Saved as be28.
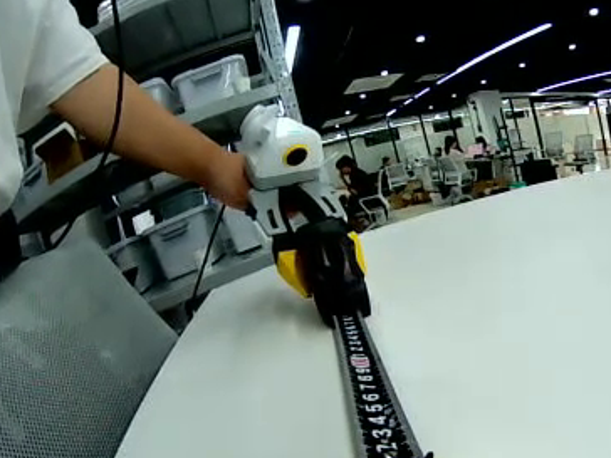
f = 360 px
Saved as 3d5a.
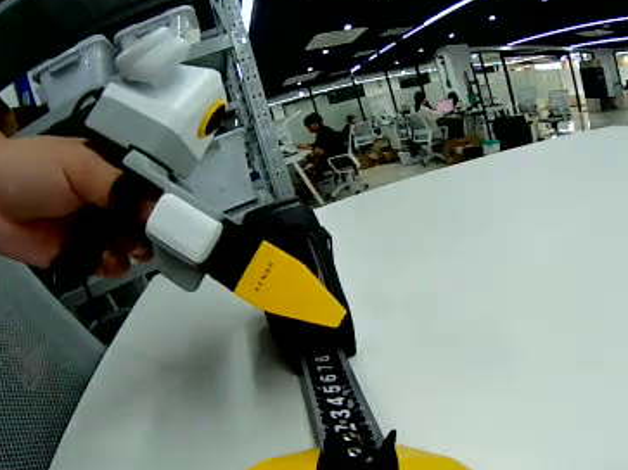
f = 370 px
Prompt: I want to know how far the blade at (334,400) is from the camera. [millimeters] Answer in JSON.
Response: {"estimate_mm": 140}

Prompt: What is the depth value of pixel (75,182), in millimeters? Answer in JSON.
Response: {"estimate_mm": 166}

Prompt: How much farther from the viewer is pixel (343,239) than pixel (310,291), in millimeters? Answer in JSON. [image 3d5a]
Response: {"estimate_mm": 234}

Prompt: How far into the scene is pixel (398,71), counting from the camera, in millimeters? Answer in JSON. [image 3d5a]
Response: {"estimate_mm": 5465}

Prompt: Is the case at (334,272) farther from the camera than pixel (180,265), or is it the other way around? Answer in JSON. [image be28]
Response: {"estimate": "pixel (180,265)"}

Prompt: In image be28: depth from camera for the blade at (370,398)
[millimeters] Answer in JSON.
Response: {"estimate_mm": 154}

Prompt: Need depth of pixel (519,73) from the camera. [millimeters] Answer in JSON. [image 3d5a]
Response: {"estimate_mm": 4869}

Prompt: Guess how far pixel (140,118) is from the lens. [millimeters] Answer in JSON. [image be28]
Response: {"estimate_mm": 387}

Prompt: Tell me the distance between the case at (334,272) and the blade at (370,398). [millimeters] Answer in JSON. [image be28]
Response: {"estimate_mm": 140}

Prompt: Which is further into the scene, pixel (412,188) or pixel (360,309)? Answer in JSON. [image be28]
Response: {"estimate": "pixel (412,188)"}

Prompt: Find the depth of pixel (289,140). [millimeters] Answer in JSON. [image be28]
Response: {"estimate_mm": 348}

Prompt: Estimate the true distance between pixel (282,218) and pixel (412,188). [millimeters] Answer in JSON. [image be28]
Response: {"estimate_mm": 5294}

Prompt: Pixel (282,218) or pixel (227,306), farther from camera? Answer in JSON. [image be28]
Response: {"estimate": "pixel (227,306)"}

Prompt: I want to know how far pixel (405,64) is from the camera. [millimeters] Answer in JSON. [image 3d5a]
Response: {"estimate_mm": 5436}

